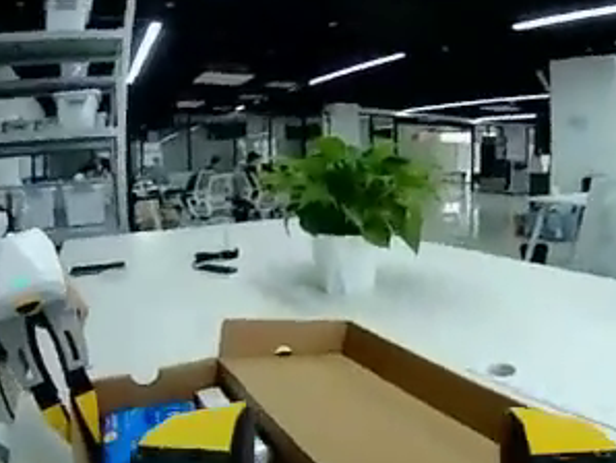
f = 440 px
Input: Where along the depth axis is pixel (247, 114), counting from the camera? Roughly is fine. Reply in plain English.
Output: Pixel (247, 114) appears at a camera distance of 5.70m.
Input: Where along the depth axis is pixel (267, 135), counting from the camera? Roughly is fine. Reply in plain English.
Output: Pixel (267, 135) appears at a camera distance of 5.72m.
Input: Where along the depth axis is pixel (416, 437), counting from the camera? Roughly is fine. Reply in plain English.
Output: Pixel (416, 437) appears at a camera distance of 0.30m.
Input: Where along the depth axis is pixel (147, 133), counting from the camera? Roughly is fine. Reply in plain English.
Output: Pixel (147, 133) appears at a camera distance of 5.73m.
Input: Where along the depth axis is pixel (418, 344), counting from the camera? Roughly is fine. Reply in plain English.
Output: Pixel (418, 344) appears at a camera distance of 0.64m.
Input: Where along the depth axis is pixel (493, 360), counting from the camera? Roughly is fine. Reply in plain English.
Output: Pixel (493, 360) appears at a camera distance of 0.56m.
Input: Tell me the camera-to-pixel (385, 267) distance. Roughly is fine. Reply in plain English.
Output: In camera coordinates, pixel (385, 267) has a depth of 1.13m.
